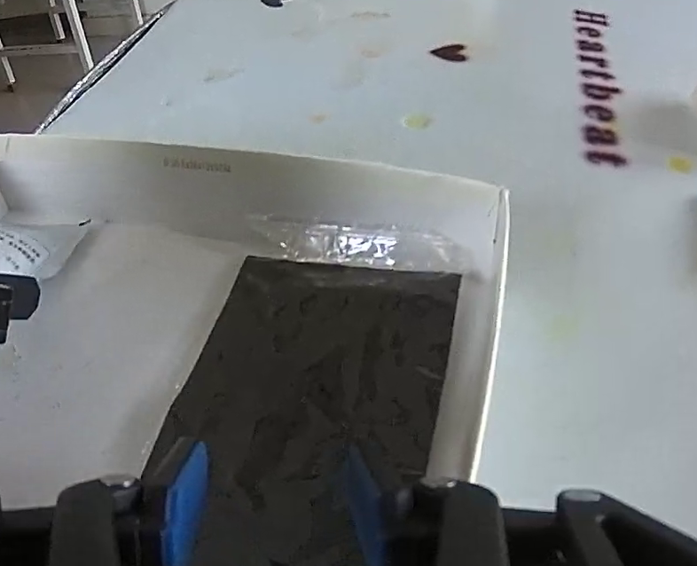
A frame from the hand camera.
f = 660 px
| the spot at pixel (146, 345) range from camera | 26.2 centimeters |
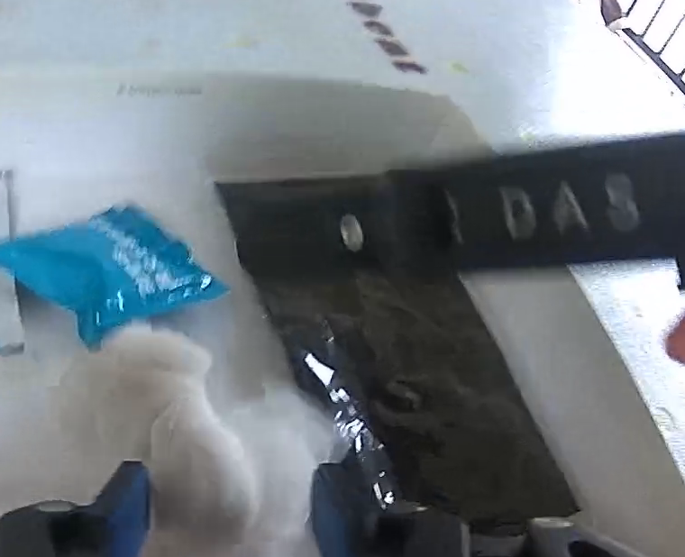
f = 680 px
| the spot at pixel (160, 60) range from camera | 33.8 centimeters |
